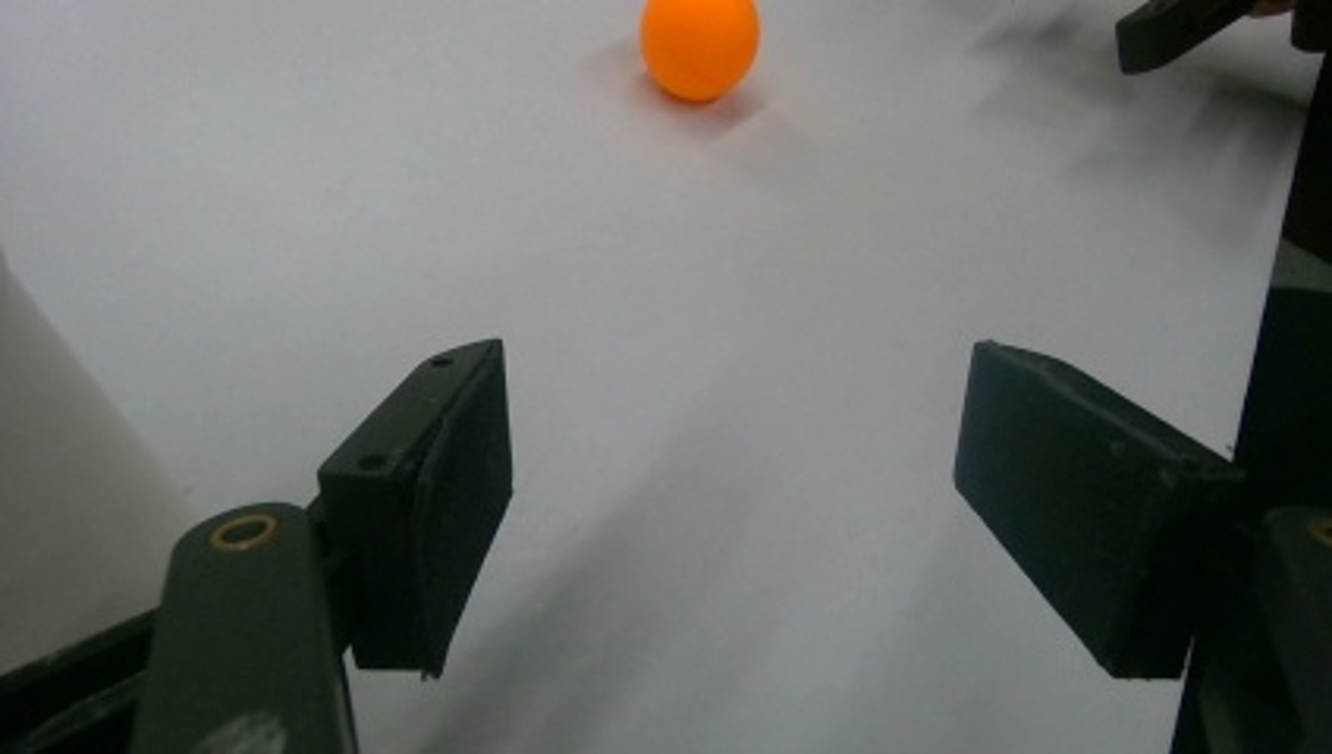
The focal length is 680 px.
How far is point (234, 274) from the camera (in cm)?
16.9
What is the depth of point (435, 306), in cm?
17.3
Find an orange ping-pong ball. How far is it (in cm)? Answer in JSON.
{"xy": [695, 32], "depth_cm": 21.5}
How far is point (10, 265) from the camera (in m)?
0.161
